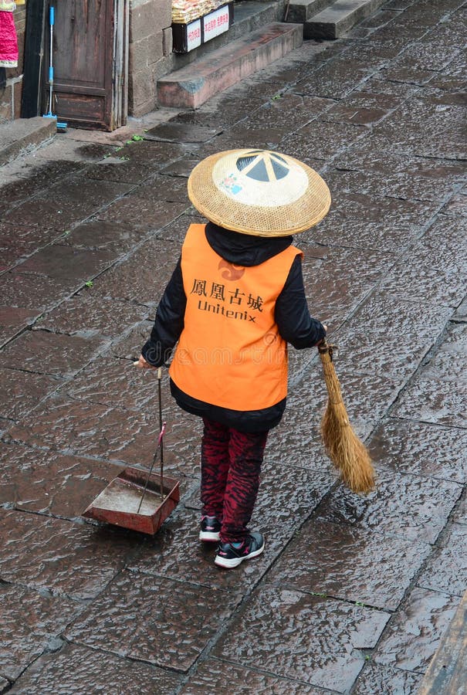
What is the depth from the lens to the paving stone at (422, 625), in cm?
630.9
